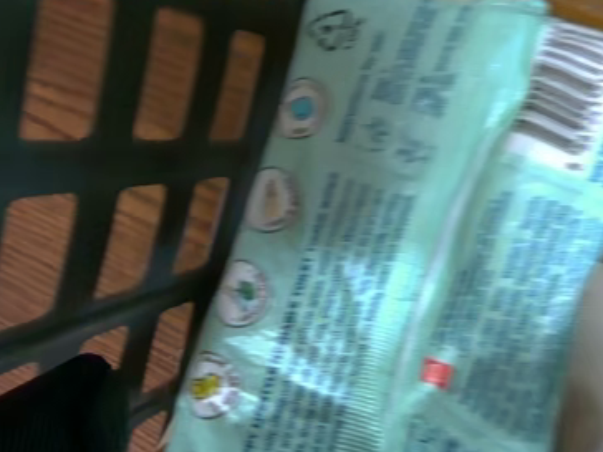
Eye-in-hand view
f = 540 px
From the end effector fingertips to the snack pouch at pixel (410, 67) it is 5.9 cm.
